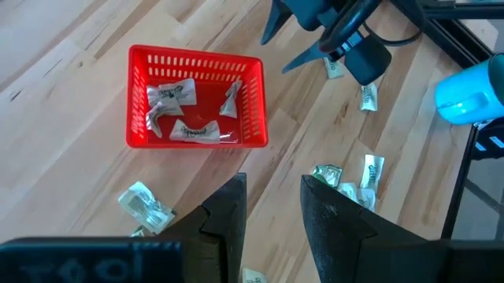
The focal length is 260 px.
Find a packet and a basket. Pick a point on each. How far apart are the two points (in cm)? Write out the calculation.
Packet: pixel (207, 134), depth ≈ 32.6 cm
Basket: pixel (161, 65), depth ≈ 30.2 cm
Offset across the image ≈ 9.6 cm
Depth offset = 32.6 - 30.2 = 2.4 cm
Straight-line distance = sqrt(offset across the image^2 + depth offset^2) = sqrt(9.6^2 + 2.4^2) = 9.9 cm
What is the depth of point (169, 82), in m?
0.330
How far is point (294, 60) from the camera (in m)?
0.302
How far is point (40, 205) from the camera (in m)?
0.263
